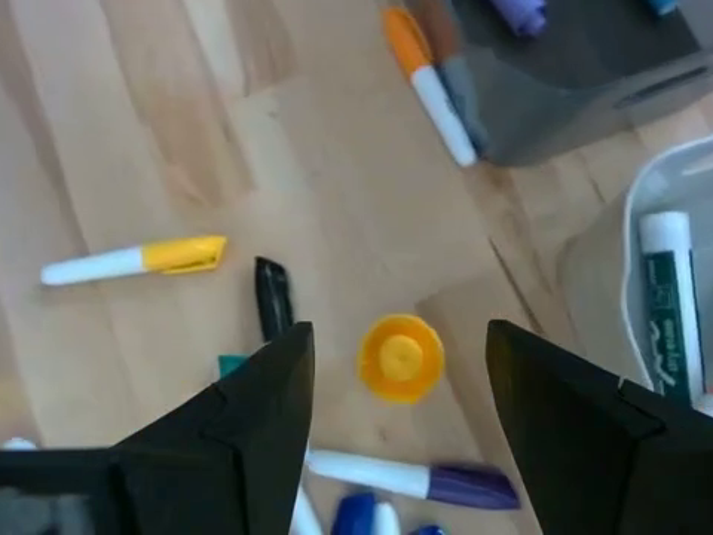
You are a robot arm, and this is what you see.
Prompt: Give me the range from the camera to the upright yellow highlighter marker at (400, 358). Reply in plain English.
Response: The upright yellow highlighter marker at (400, 358) appears at a camera distance of 9.9 centimeters.

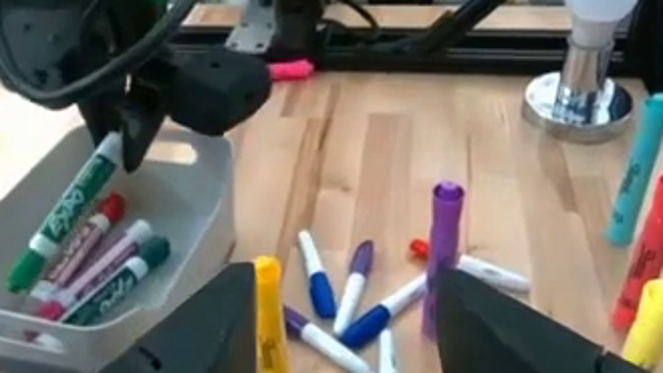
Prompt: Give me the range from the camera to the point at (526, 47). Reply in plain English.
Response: The point at (526, 47) appears at a camera distance of 71.7 centimeters.

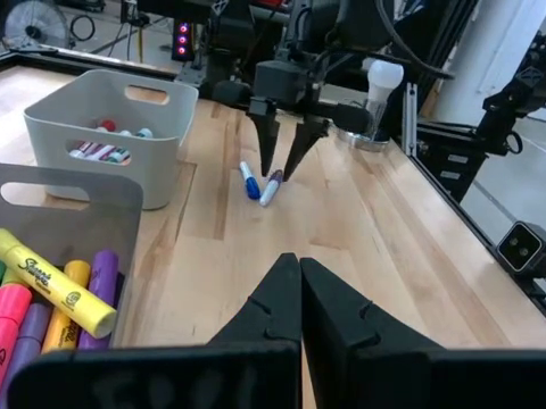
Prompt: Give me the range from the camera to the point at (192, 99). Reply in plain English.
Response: The point at (192, 99) appears at a camera distance of 51.5 centimeters.

